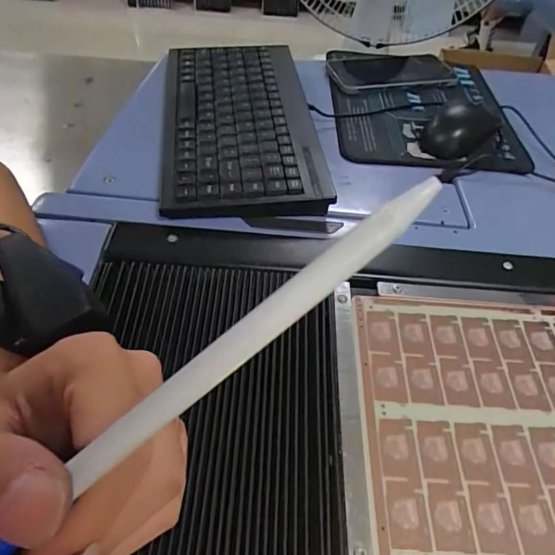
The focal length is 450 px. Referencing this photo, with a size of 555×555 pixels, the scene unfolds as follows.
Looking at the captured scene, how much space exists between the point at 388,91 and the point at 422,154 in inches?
4.53

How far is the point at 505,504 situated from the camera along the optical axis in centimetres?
25.5

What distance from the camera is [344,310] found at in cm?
33.5

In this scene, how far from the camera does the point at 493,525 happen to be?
0.812ft

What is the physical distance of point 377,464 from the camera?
0.264 m

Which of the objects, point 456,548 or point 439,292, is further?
point 439,292

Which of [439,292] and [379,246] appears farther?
[439,292]

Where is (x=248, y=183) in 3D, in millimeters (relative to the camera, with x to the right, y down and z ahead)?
(-24, -79, 380)

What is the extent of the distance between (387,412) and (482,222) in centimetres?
27.2

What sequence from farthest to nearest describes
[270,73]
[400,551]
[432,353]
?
[270,73] > [432,353] > [400,551]

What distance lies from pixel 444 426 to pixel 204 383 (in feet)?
0.717

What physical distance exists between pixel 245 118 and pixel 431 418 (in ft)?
1.057

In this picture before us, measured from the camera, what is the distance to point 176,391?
0.118m

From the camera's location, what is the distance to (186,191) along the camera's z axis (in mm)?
375

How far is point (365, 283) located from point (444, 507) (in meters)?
0.166

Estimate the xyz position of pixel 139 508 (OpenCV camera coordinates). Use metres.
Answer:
(-0.042, 0.071, 0.139)

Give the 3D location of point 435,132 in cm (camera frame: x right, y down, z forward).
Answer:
(17.0, -15.6, 48.4)

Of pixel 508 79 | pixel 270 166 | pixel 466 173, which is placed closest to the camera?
pixel 270 166

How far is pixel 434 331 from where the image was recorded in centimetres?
32.9

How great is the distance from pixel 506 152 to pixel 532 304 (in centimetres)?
21.4

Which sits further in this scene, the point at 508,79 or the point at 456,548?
the point at 508,79

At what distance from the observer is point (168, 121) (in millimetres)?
448

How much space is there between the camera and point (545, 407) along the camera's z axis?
11.67 inches
